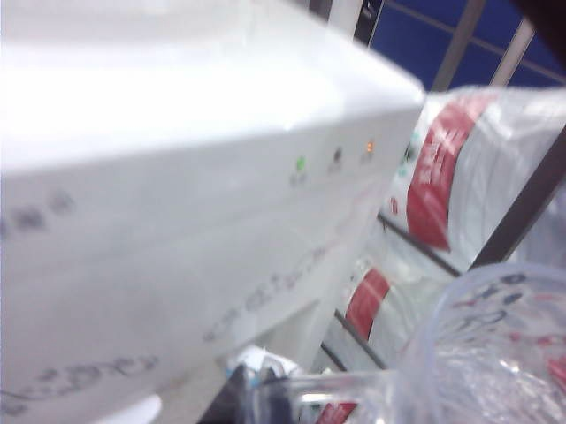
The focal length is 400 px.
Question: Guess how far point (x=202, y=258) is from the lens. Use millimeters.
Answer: 177 mm

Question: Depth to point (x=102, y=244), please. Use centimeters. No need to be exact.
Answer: 14 cm

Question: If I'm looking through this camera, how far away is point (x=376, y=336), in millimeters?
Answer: 604 mm

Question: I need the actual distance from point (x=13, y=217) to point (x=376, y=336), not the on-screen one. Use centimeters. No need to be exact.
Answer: 56 cm

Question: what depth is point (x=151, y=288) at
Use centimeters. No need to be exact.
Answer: 17 cm

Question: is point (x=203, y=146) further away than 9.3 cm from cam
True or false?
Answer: true

